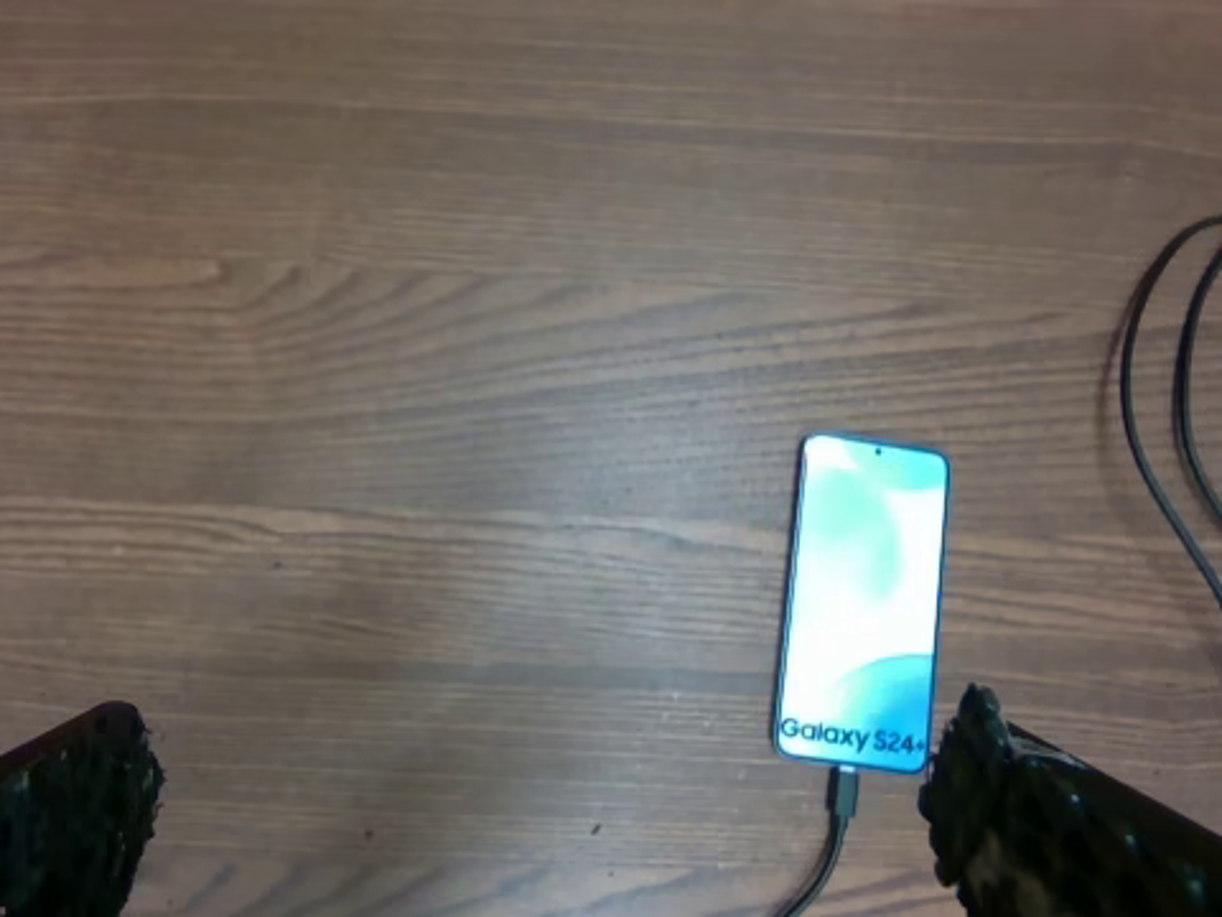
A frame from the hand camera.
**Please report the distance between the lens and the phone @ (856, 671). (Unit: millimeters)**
roughly 396 mm

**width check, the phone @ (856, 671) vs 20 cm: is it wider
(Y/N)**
N

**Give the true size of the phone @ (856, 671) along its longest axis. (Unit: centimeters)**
roughly 15.5 cm

